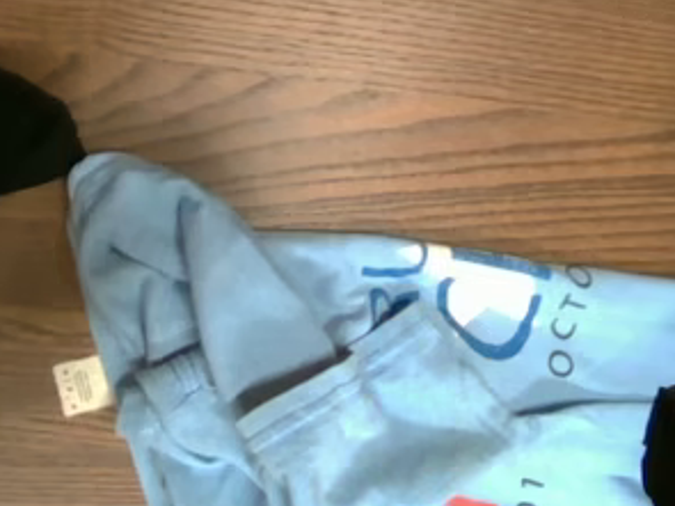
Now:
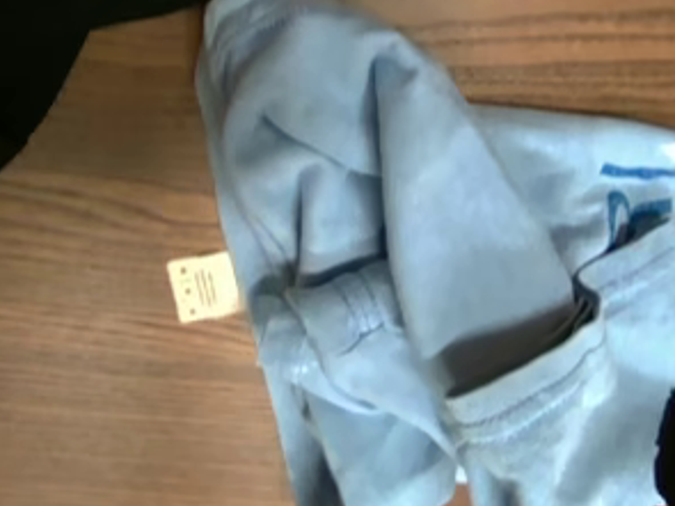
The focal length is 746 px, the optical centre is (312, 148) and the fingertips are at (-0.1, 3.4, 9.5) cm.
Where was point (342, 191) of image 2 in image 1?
[169, 294]
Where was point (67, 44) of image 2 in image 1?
out of view
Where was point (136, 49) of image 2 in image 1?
[26, 208]
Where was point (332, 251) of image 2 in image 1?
[168, 340]
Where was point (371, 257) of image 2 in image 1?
[195, 342]
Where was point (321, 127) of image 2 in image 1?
[147, 248]
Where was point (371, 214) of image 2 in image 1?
[192, 309]
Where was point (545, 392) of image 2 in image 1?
[302, 410]
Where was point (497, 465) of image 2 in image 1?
[271, 466]
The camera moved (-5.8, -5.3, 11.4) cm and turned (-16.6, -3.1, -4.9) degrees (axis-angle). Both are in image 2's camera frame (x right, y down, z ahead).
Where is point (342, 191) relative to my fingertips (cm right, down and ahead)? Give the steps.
In image 1: (169, 294)
Lens distortion: small
Corrected for the turn = (169, 294) rotated by (16.6, 3.1, 4.9) degrees = (210, 65)
Disparity in x = 210 - 342 = -132 px
Pixels from centre = 210 - 312 = -102 px
Depth = (focal length * move right - pixels from centre * move ahead) / disparity = (746 * (-5.8) - (-102) * 11.4) / (-132) = (-4326.8 - (-1162.8)) / (-132) = -3164 / (-132) = 24.0 cm
Right of the camera = (x - centre x) * depth / focal length = (342 - 312) * 24.0 / 746 = 1.0 cm
Down from the camera = (y - centre y) * depth / focal length = (191 - 148) * 24.0 / 746 = 1.4 cm
Offset = (right, down, depth) - fingertips = (1.0, 1.4, 24.0) - (-0.1, 3.4, 9.5) = (1.1, -2.0, 14.5) cm
Between the fingers? no
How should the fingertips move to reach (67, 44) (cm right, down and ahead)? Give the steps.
In image 1: out of view, so can't triangulate
Depth: about 22.4 cm
Right of the camera = (x - centre x) * depth / focal length = (67 - 312) * 22.4 / 746 = -7.4 cm
Down from the camera = (y - centre y) * depth / focal length = (44 - 148) * 22.4 / 746 = -3.1 cm
Offset = (right, down, depth) - fingertips = (-7.4, -3.1, 22.4) - (-0.1, 3.4, 9.5) = (-7.3, -6.5, 12.9) cm
Between the fingers? no
